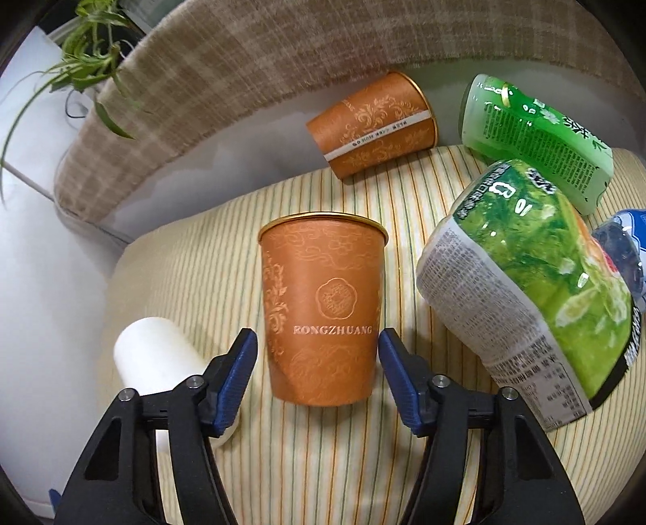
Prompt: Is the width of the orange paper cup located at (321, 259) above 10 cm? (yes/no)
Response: no

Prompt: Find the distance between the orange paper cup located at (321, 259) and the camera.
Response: It's roughly 0.099 m from the lens.

